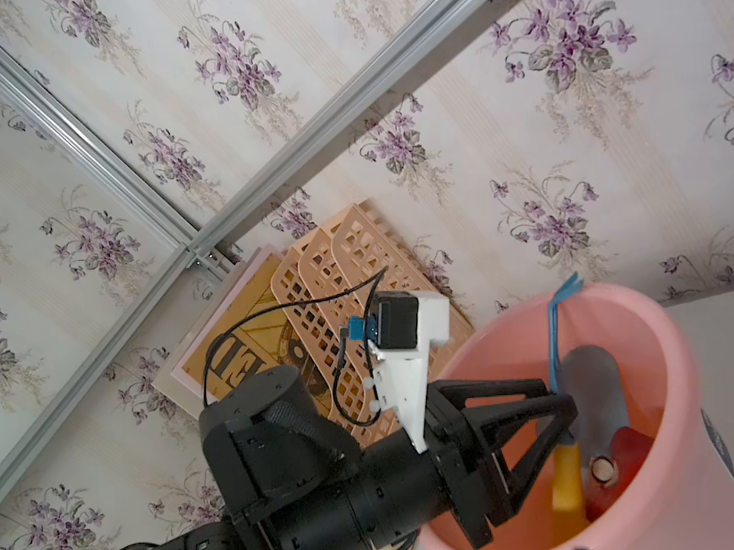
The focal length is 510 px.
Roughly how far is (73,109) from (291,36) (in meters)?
0.43

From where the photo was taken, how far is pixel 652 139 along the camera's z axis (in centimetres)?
51.0

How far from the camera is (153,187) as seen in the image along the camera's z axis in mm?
856

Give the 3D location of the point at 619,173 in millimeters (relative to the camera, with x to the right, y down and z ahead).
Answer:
(261, -98, 544)

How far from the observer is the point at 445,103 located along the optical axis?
1.874 feet

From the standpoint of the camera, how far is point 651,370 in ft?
1.21

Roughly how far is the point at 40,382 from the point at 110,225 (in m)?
0.25

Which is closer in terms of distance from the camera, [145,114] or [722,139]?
[722,139]

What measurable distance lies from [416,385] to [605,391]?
0.572ft

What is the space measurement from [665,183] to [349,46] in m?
0.35

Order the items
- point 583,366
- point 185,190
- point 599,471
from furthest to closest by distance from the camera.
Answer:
1. point 185,190
2. point 583,366
3. point 599,471

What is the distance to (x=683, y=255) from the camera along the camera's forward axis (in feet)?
1.86

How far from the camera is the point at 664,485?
0.27 meters

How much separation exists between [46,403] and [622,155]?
2.569 feet

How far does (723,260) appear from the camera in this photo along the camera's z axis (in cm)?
55.1

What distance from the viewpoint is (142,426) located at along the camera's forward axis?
2.536 ft

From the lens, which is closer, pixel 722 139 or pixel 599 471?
pixel 599 471

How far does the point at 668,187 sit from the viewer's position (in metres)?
0.53

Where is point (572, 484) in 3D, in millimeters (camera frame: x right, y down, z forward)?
(139, 133, 353)

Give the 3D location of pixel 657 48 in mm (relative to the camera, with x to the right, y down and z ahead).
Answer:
(252, -184, 459)

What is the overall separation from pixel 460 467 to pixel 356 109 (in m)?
0.37

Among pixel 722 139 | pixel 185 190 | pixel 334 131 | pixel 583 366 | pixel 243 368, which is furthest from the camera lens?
pixel 185 190

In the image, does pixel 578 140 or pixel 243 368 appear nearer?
pixel 578 140
